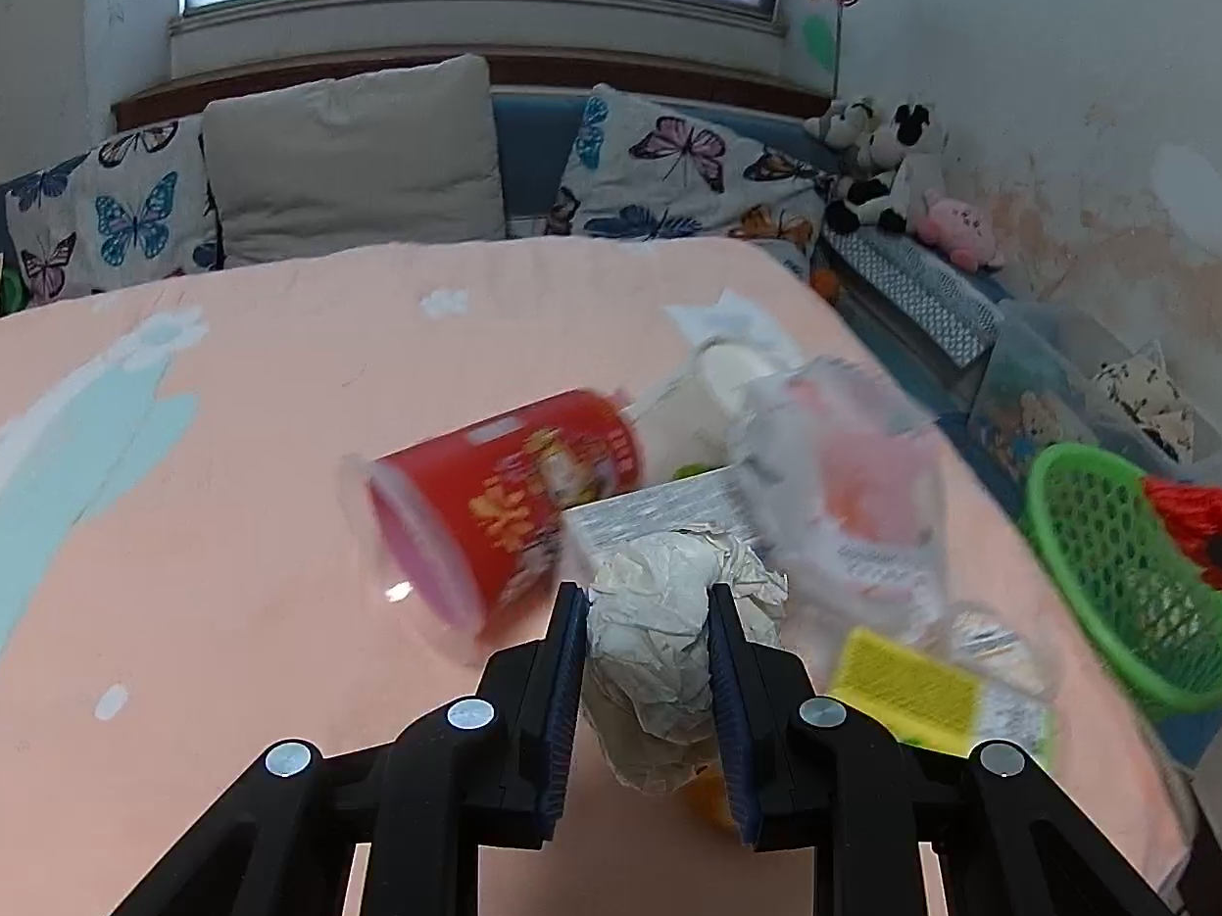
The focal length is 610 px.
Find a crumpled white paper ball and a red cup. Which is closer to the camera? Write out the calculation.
Crumpled white paper ball: at (674, 647), depth ~ 10.4 cm
Red cup: at (506, 506), depth ~ 21.0 cm
Depths: 10.4 < 21.0
Closer: crumpled white paper ball
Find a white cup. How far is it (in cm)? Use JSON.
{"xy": [719, 391], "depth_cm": 26.0}
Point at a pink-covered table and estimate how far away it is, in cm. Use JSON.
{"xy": [201, 566], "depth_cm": 24.0}
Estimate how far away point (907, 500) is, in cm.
22.8
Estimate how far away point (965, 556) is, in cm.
31.9
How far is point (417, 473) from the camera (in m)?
0.20
